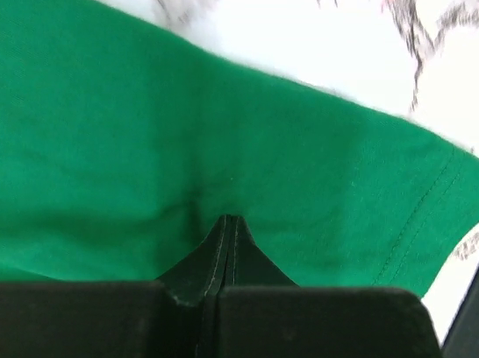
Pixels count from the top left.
- the green fabric located at 113,137 side relative to gripper (left/right): left
- the green fabric located at 113,137 distance along gripper axis: 1.3 centimeters
